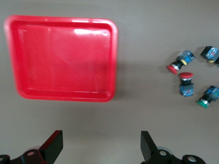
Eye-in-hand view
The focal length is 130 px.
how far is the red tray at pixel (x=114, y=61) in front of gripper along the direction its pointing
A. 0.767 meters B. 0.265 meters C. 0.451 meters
B
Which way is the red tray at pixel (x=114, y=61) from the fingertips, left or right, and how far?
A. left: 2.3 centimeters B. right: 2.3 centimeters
B
